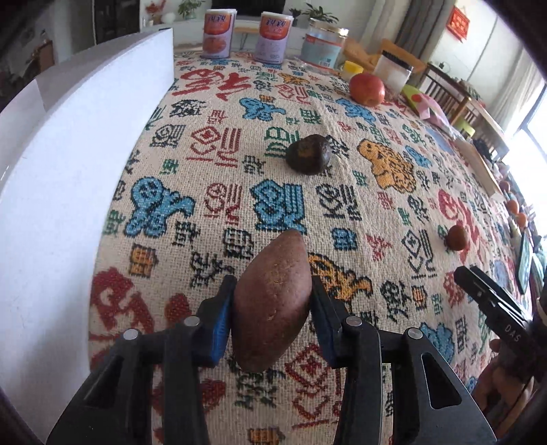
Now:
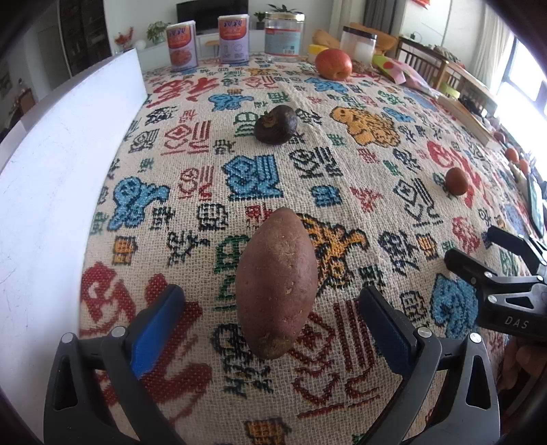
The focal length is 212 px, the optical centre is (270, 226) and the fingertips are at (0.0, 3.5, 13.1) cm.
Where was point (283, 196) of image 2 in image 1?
[306, 234]
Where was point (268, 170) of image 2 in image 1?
[295, 202]
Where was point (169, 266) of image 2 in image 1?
[191, 288]
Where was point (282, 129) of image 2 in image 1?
[315, 162]
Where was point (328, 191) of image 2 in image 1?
[346, 235]
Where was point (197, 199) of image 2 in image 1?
[223, 220]
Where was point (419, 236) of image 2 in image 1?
[414, 288]
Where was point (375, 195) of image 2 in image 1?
[386, 244]
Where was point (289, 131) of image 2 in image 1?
[322, 166]
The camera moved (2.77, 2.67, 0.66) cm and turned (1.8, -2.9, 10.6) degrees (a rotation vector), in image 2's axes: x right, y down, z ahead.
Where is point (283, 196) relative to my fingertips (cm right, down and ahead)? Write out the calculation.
Match in image 1: (306, 234)
Lens distortion: small
Without the rotation = (306, 234) rotated by (-1.8, 2.9, -10.6) degrees = (319, 233)
Parallax in y = 233 - 196 = 37 px
Pixels from centre = 233 - 226 = 7 px
Depth = (focal length × move down - pixels from centre × move ahead) / parallax = (212 × 2.67 - 7 × 0.66) / 37 = (566.04 - 4.62) / 37 = 561.42 / 37 = 15.2 cm
Right of the camera = (x - centre x) × depth / focal length = (283 - 270) × 15.2 / 212 = 0.9 cm
Down from the camera = (y - centre y) × depth / focal length = (196 - 226) × 15.2 / 212 = -2.2 cm
From the fingertips = (right, down, depth) - fingertips = (0.9, -2.2, 15.2) - (0.0, 3.5, 13.1) = (0.9, -5.7, 2.1) cm
Would closing now pinch that exact spot? no
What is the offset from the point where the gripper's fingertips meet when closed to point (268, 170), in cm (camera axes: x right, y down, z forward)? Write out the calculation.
Match in image 1: (295, 202)
Lens distortion: small
Without the rotation = (295, 202) rotated by (-1.8, 2.9, -10.6) degrees = (302, 203)
Parallax in x = 302 - 268 = 34 px
Pixels from centre = 302 - 270 = 32 px
Depth = (focal length × move right - pixels from centre × move ahead) / parallax = (212 × 2.77 - 32 × 0.66) / 34 = (587.24 - 21.12) / 34 = 566.12 / 34 = 16.7 cm
Right of the camera = (x - centre x) × depth / focal length = (268 - 270) × 16.7 / 212 = -0.2 cm
Down from the camera = (y - centre y) × depth / focal length = (170 - 226) × 16.7 / 212 = -4.4 cm
From the fingertips = (right, down, depth) - fingertips = (-0.2, -4.4, 16.7) - (0.0, 3.5, 13.1) = (-0.2, -7.9, 3.6) cm
Would closing now pinch that exact spot? no
